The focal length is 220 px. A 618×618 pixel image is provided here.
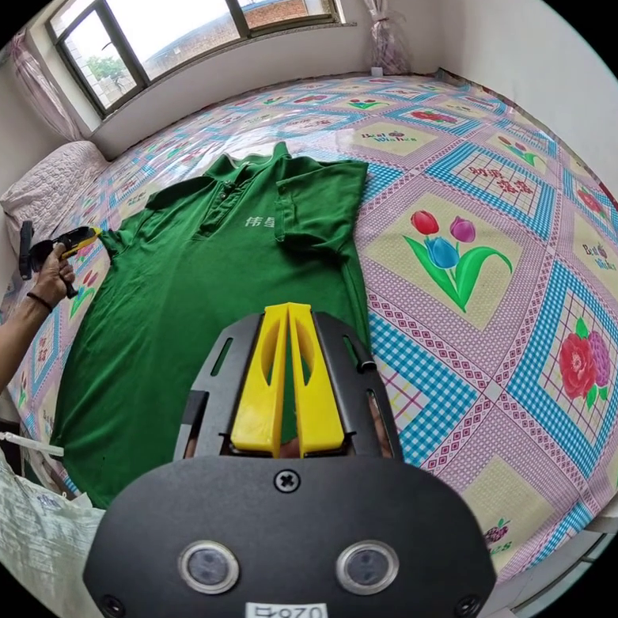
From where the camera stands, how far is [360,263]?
27.2 cm

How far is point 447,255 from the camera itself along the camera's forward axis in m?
0.249

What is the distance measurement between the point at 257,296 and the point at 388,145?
0.435 metres

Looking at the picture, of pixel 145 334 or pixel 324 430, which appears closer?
pixel 324 430

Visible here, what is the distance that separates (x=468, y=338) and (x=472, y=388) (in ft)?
0.176

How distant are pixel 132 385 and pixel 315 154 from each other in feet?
1.803

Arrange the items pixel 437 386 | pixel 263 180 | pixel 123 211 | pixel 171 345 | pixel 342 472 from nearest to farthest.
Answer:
pixel 342 472 < pixel 437 386 < pixel 171 345 < pixel 263 180 < pixel 123 211

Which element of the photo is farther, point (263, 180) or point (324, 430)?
point (263, 180)

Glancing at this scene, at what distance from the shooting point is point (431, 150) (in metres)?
0.367

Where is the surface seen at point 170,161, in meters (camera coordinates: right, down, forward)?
(-0.521, -0.569, 0.639)

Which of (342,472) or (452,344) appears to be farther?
(452,344)

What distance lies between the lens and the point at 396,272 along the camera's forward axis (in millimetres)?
256

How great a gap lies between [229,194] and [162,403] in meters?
0.388

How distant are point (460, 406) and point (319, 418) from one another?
0.191 m

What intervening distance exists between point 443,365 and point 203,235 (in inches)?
15.30

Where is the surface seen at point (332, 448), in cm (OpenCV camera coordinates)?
(0.8, 4.1, 5.9)

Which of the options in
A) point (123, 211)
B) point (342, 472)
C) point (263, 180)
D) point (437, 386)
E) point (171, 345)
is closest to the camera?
point (342, 472)

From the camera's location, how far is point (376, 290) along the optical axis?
9.87 inches

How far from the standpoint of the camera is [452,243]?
25.4 centimetres

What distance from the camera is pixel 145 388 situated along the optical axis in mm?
238

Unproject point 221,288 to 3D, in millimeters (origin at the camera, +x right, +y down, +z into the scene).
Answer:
(-117, -28, 285)

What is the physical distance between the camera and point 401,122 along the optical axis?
17.84 inches

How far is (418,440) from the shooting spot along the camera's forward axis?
0.171m
